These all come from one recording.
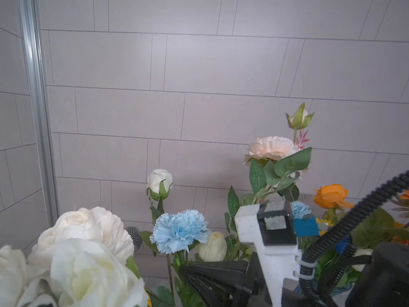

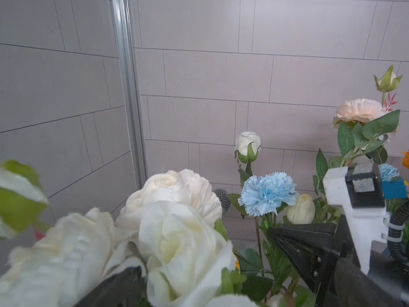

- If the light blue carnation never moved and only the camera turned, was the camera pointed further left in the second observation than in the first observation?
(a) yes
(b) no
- a
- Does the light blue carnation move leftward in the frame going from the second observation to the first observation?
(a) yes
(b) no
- a
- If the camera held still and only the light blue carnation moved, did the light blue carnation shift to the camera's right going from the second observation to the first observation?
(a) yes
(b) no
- b
